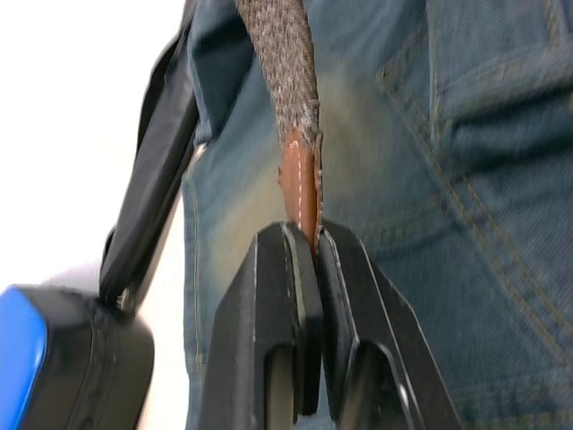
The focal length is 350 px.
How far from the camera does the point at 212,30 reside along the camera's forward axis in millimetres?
227

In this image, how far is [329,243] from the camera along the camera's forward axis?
0.249 ft

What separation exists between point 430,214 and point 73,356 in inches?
10.22

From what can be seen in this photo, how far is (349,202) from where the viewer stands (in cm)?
19.2

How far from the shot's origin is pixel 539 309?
0.103 m

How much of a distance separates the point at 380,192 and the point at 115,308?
263 mm

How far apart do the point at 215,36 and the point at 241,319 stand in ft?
0.718

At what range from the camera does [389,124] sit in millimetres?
185

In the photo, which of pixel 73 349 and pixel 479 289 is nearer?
pixel 479 289

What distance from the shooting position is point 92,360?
0.868 ft

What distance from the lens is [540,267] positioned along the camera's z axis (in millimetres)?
105

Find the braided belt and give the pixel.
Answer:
(284, 72)

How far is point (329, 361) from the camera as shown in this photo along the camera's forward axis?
0.214ft

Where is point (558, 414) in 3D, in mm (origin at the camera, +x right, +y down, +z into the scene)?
(72, 53, 92)

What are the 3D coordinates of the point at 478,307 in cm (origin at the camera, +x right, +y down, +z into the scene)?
(6.5, 3.2, 11.9)

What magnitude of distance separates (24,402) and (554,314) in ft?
0.971

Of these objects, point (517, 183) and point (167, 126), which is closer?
point (517, 183)

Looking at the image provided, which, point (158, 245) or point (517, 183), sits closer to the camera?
point (517, 183)
